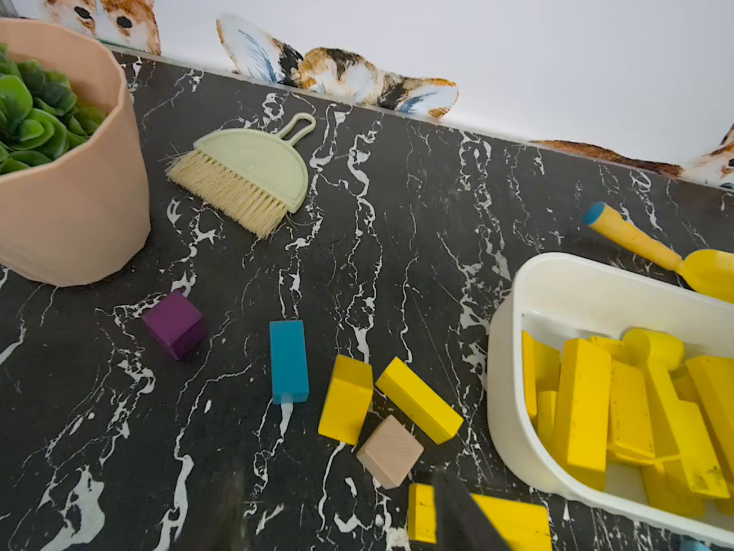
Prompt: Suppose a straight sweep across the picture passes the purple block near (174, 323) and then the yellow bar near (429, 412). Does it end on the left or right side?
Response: right

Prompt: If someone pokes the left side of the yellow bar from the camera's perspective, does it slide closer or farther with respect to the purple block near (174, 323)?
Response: farther

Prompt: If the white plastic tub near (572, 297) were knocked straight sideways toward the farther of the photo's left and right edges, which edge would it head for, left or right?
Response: left

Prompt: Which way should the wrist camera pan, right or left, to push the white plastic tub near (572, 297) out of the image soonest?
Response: left

